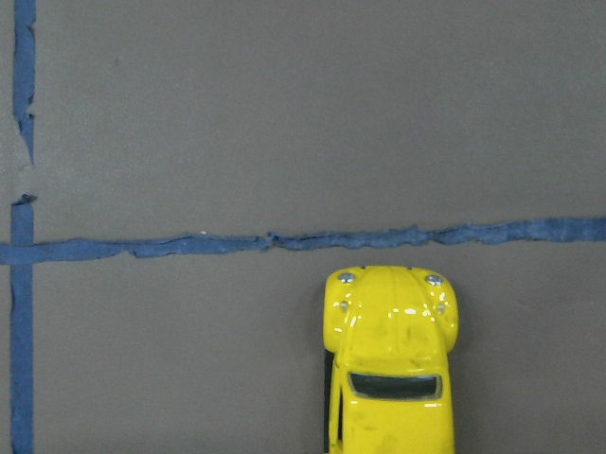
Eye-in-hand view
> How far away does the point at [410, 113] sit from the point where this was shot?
Approximately 182 millimeters.
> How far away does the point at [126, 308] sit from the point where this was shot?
Approximately 184 millimeters.
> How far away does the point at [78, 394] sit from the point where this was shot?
Approximately 182 millimeters.
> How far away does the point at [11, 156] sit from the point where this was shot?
Approximately 192 millimeters.
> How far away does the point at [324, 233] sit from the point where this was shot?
Approximately 180 millimeters.
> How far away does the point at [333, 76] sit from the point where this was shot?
Approximately 185 millimeters.
